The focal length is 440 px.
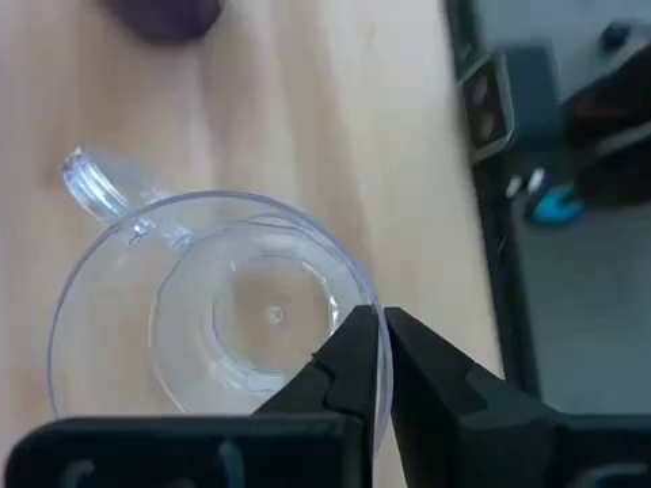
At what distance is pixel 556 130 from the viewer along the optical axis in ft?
0.688

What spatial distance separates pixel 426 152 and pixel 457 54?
0.202ft

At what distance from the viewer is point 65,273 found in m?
0.237

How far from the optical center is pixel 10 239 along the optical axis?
23.6 cm

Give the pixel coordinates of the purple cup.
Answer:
(166, 14)

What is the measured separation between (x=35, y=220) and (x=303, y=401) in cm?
23.5

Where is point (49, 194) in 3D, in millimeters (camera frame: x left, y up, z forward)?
(148, 27, 239)

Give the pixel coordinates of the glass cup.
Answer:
(206, 319)

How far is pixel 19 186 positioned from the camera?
23.8 centimetres

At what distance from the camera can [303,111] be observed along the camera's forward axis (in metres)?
0.252

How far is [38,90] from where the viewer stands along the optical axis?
0.792ft

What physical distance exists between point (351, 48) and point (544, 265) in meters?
0.925

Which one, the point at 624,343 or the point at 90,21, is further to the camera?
the point at 624,343

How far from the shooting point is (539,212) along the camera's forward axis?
1011mm

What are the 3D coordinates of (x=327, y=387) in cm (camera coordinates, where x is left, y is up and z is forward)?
(0.0, -2.1, 6.5)

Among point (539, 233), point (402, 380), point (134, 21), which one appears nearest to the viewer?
point (402, 380)

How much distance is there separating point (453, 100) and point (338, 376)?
227 millimetres

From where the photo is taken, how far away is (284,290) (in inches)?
9.47

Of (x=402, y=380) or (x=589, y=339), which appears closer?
(x=402, y=380)
